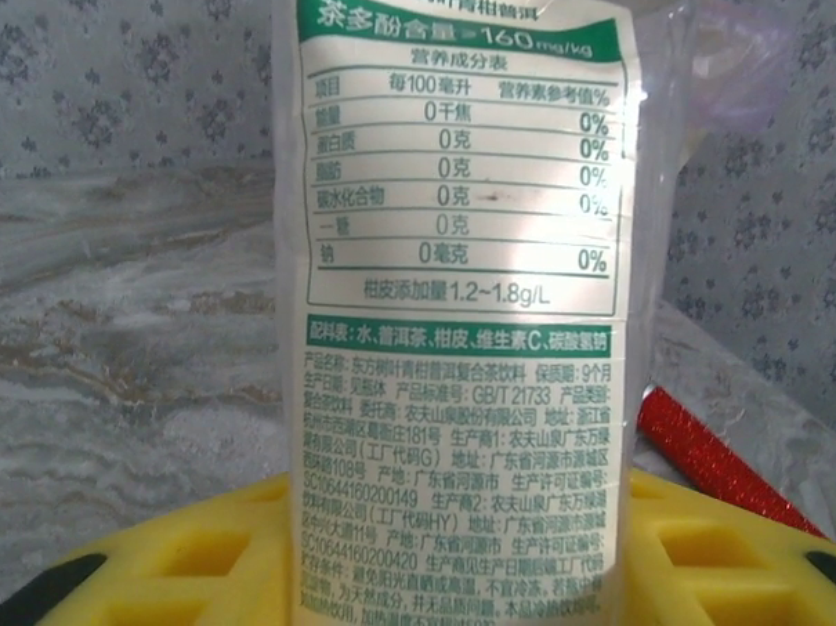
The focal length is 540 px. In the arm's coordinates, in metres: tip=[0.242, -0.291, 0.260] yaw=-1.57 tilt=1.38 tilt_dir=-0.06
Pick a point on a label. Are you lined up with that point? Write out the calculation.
Label: pixel (462, 308)
Going straight down, the gripper lands at: (448, 499)
Offset right in the image ≈ -0.013 m, after correcting for the viewing angle (in raw pixels, the point is right of the landing spot)
Offset up in the image ≈ -0.006 m, after correcting for the viewing angle (in raw pixels, the point is above the landing spot)
Image right, in the arm's axes = (cos(yaw), sin(yaw)) = (cos(-1.57), sin(-1.57)) = (0.001, -1.000)
Image up, in the arm's axes = (-sin(yaw), cos(yaw)) = (1.000, 0.001)
Move = offset right × image right + offset up × image up = -0.013 × (0.001, -1.000) + (-0.006) × (1.000, 0.001) = (-0.006, 0.013) m
Target = tip + move = (0.242, -0.291) + (-0.006, 0.013) = (0.236, -0.278) m
Length of the move = √((-0.006)² + 0.013²) = 0.014 m
Lined up (within 0.02 m)? 0.014 < 0.02, so yes
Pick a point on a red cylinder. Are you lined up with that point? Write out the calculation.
Red cylinder: pixel (717, 460)
Going straight down, the gripper lands at: (448, 499)
Offset right in the image ≈ 0.283 m
Offset up in the image ≈ 0.204 m
Image right, in the arm's axes = (cos(yaw), sin(yaw)) = (cos(-1.57), sin(-1.57)) = (0.001, -1.000)
Image up, in the arm's axes = (-sin(yaw), cos(yaw)) = (1.000, 0.001)
Move = offset right × image right + offset up × image up = 0.283 × (0.001, -1.000) + 0.204 × (1.000, 0.001) = (0.204, -0.283) m
Target = tip + move = (0.242, -0.291) + (0.204, -0.283) = (0.446, -0.574) m
Length of the move = √(0.204² + (-0.283)²) = 0.349 m
Lined up (within 0.02 m)? 0.349 ≥ 0.02, so no
